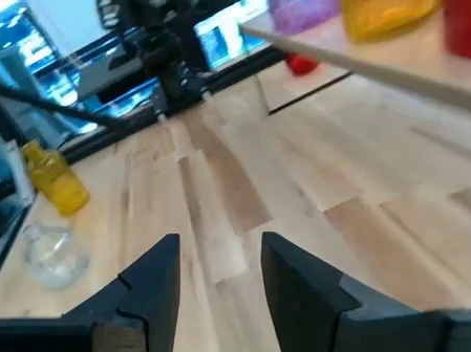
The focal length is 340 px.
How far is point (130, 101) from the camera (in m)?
1.091
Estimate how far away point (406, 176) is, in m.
0.322
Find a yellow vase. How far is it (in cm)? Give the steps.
Position in the image: (55, 179)
Edge pixels: (27, 143), (77, 209)
Apparent span = sqrt((77 - 27)^2 + (209 - 143)^2) = 83 px
Real span ≈ 13.2 cm
Distance from the camera = focal length * real span / apparent span = 340 * 13.2 / 83 = 54.1 cm
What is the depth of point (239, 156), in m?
0.487
